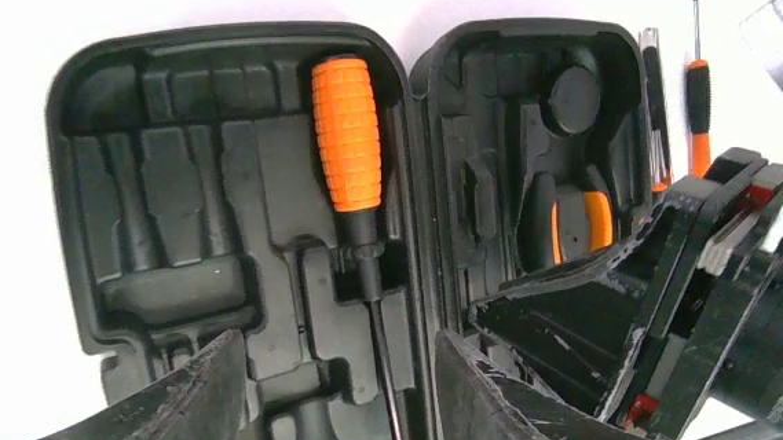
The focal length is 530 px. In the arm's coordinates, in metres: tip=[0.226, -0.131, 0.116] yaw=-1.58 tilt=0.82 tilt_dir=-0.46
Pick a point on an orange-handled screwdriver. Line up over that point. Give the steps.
Orange-handled screwdriver: at (347, 135)
Going straight down, the gripper lands at: (253, 291)
Offset right in the picture ≈ 0.042 m
Offset up in the picture ≈ 0.065 m
Picture right, in the arm's axes = (cos(yaw), sin(yaw)) = (cos(-1.58), sin(-1.58)) = (-0.009, -1.000)
Picture up, in the arm's axes = (-sin(yaw), cos(yaw)) = (1.000, -0.009)
Move = offset right * picture right + offset up * picture up = 0.042 * (-0.009, -1.000) + 0.065 * (1.000, -0.009) = (0.065, -0.043) m
Goal = tip + move = (0.226, -0.131) + (0.065, -0.043) = (0.291, -0.174) m
Distance to move = sqrt(0.065^2 + (-0.043)^2) = 0.078 m
Lined up already (within 0.02 m)? 0.078 >= 0.02, so no
